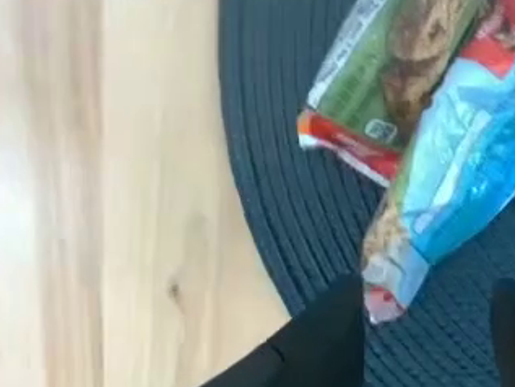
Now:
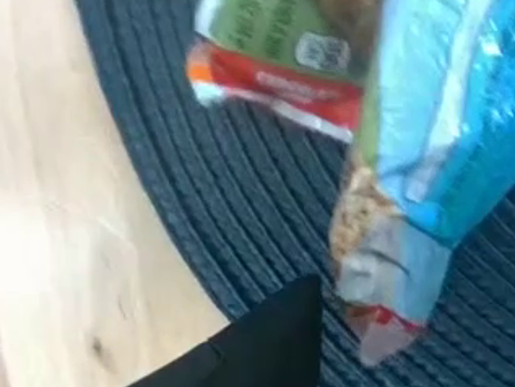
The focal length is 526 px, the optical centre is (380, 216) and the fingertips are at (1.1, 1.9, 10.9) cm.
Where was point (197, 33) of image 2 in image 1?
[307, 103]
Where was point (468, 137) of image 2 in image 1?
[455, 201]
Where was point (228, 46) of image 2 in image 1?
[325, 115]
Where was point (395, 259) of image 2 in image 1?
[399, 264]
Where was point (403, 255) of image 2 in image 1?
[404, 263]
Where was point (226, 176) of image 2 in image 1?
[296, 190]
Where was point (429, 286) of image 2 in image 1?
[413, 285]
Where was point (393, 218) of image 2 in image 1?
[403, 240]
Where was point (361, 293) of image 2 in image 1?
[377, 279]
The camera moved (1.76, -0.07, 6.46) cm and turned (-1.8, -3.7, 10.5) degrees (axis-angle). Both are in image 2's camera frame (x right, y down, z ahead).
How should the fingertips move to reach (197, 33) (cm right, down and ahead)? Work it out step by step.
Same point in image 1: (307, 103)
Lens distortion: small
With the camera's turn undone = (307, 103) rotated by (1.8, 3.7, -10.5) degrees = (320, 99)
Parallax in x = 320 - 197 = 123 px
Pixels from centre = 320 - 380 = -60 px
Depth = (focal length * move right - pixels from centre * move ahead) / parallax = (526 * 1.76 - (-60) * 6.46) / 123 = (925.76 - (-387.6)) / 123 = 1313.36 / 123 = 10.7 cm
Right of the camera = (x - centre x) * depth / focal length = (197 - 380) * 10.7 / 526 = -3.7 cm
Down from the camera = (y - centre y) * depth / focal length = (33 - 216) * 10.7 / 526 = -3.7 cm
From the fingertips = (right, down, depth) - fingertips = (-3.7, -3.7, 10.7) - (1.1, 1.9, 10.9) = (-4.8, -5.6, -0.2) cm
Between the fingers? no
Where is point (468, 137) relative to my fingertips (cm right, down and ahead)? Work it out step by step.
Same point in image 1: (455, 201)
Lens distortion: small
With the camera's turn undone = (455, 201) rotated by (1.8, 3.7, -10.5) degrees = (484, 168)
Parallax in y = 168 - 137 = 31 px
Pixels from centre = 168 - 216 = -48 px
Depth = (focal length * move down - pixels from centre * move ahead) / parallax = (526 * (-0.07) - (-48) * 6.46) / 31 = (-36.82 - (-310.08)) / 31 = 273.26 / 31 = 8.8 cm
Right of the camera = (x - centre x) * depth / focal length = (468 - 380) * 8.8 / 526 = 1.5 cm
Down from the camera = (y - centre y) * depth / focal length = (137 - 216) * 8.8 / 526 = -1.3 cm
From the fingertips = (right, down, depth) - fingertips = (1.5, -1.3, 8.8) - (1.1, 1.9, 10.9) = (0.4, -3.2, -2.1) cm
Between the fingers? no
